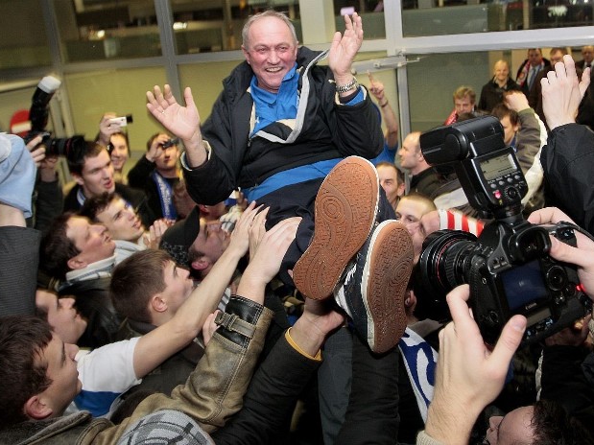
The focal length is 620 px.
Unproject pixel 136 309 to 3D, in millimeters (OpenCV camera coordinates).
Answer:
(-544, 295, 2121)

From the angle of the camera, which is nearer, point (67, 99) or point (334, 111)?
point (334, 111)

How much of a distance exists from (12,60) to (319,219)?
210 inches

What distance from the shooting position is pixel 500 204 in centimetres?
124

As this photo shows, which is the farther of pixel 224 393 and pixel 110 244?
pixel 110 244

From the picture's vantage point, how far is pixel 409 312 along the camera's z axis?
6.73ft

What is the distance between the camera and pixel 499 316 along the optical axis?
118 centimetres

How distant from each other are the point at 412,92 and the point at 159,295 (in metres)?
2.75

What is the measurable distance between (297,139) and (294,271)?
2.60 ft

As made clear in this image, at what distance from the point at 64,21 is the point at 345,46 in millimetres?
4768

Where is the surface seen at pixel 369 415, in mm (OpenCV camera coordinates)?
(167, 444, 1432)

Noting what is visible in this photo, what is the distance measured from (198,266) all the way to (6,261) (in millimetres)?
1171

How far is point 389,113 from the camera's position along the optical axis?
12.3 feet

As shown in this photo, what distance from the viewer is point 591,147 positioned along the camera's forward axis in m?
1.52

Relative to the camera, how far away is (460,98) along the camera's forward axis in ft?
13.4

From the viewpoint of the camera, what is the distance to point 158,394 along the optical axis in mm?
1492

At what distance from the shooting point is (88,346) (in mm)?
2450

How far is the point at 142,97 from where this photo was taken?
18.7 feet

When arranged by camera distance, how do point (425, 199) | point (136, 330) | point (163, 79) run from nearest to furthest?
point (136, 330) → point (425, 199) → point (163, 79)

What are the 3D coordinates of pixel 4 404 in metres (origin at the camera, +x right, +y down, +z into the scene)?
(-0.62, 0.39, 1.33)

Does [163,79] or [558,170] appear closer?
[558,170]

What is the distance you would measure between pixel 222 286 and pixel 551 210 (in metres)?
0.94

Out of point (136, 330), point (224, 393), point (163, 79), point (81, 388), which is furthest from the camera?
point (163, 79)
